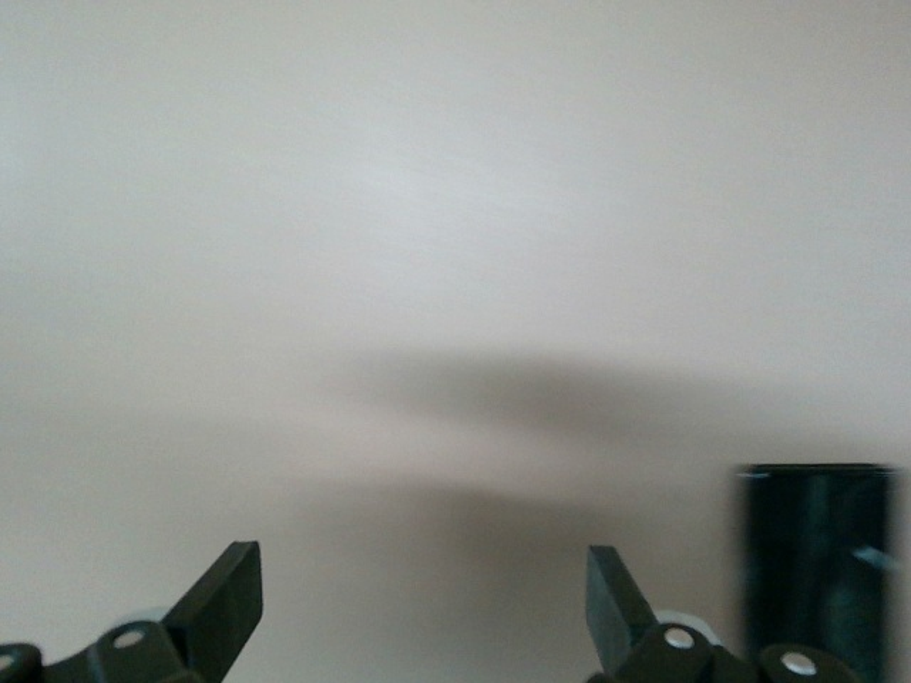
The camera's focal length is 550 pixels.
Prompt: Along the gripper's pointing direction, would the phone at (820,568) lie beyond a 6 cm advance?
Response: Yes.

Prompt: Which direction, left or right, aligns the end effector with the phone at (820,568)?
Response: right

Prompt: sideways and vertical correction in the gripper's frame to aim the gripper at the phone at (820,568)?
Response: 18.7 cm right, 5.5 cm down.

